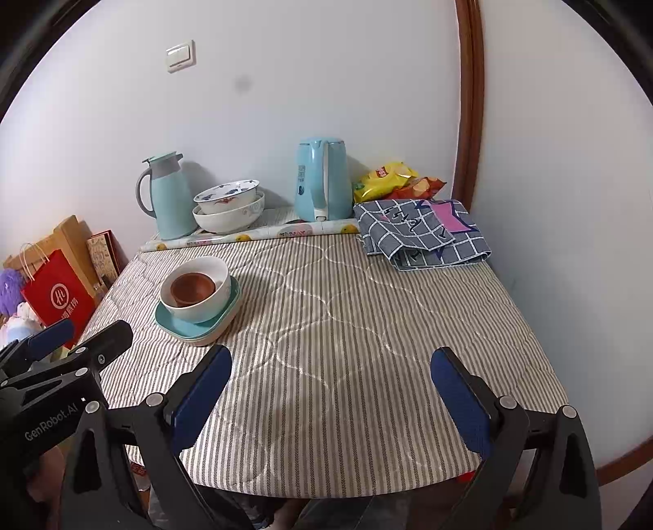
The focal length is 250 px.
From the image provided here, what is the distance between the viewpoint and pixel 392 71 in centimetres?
49.5

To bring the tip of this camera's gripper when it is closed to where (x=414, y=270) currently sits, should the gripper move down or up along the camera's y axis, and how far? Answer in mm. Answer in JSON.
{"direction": "up", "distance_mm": 50}

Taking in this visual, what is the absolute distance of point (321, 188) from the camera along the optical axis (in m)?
0.494

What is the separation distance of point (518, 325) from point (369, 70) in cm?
69.0

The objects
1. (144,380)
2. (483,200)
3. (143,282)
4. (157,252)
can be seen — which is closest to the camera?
(144,380)

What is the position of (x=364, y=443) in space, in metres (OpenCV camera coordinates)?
(0.036, 0.184, 0.233)

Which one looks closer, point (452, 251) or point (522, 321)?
point (522, 321)

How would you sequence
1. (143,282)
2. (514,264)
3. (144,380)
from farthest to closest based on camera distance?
(514,264) > (143,282) > (144,380)

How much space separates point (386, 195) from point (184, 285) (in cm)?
50.9

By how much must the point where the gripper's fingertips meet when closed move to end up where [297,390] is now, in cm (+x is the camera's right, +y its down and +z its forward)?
(-4.3, 10.3, 15.9)

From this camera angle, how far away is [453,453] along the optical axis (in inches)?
8.20

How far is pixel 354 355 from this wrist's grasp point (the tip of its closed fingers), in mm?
210

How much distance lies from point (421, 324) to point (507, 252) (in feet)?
1.268

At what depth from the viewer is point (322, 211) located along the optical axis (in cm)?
56.9

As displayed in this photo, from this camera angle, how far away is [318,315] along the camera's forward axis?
1.268 feet

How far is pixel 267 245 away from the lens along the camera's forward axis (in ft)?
1.816

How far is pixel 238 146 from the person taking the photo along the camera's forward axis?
60.4cm

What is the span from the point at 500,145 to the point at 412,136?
0.256 m

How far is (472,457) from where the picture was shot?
0.200m

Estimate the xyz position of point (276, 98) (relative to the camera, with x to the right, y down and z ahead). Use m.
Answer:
(-0.144, -0.477, 0.532)

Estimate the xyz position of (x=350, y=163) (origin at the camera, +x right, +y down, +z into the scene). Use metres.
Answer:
(0.054, -0.324, 0.661)

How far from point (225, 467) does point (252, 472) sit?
0.106 ft

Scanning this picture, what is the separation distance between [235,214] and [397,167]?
1.382ft

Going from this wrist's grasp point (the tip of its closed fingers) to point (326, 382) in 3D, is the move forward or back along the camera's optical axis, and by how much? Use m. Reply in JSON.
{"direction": "forward", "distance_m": 0.167}

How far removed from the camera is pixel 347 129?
600 mm

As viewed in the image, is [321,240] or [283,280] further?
[321,240]

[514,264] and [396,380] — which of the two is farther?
[514,264]
